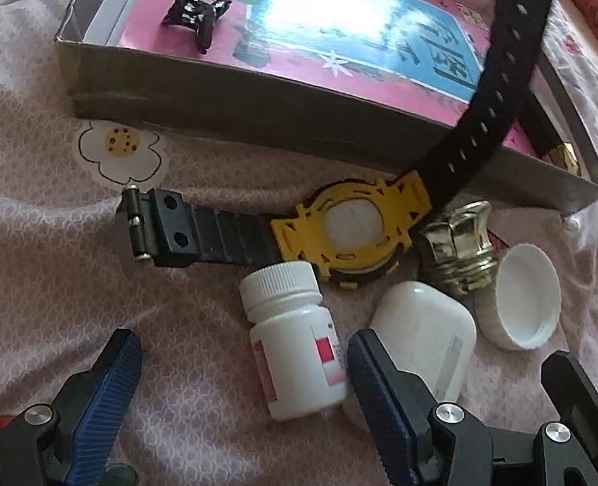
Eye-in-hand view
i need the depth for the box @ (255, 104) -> 0.134 m
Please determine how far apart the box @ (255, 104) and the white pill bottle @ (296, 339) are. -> 0.082 m
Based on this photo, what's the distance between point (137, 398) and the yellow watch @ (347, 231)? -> 0.096 m
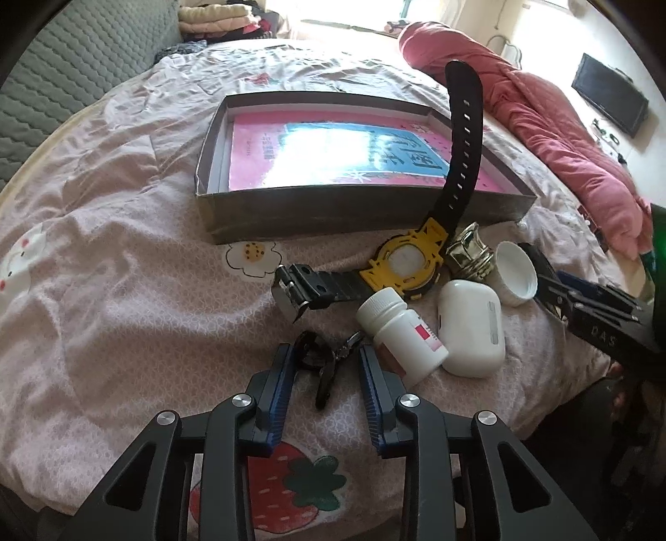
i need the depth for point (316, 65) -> 0.462 m
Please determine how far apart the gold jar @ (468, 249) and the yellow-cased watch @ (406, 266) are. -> 0.045 m
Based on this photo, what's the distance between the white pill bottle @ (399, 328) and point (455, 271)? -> 0.076 m
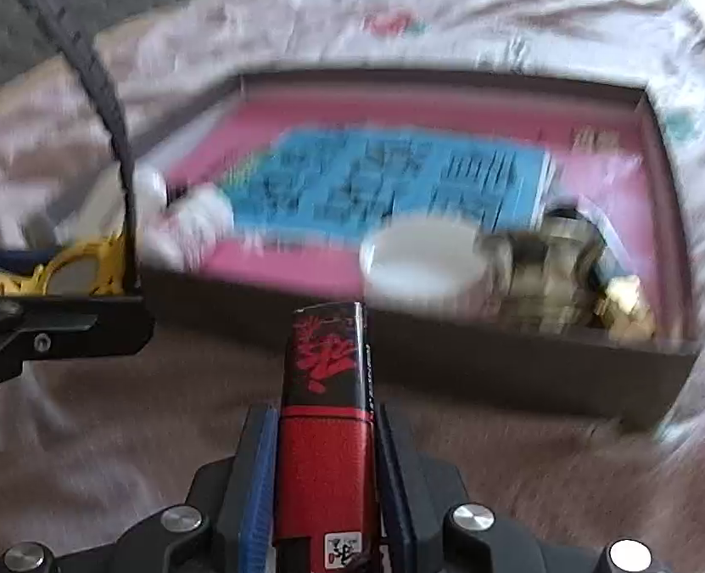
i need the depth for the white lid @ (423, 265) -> 0.191 m
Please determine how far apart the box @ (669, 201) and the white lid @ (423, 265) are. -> 0.115 m
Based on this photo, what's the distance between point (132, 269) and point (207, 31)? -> 0.564 m
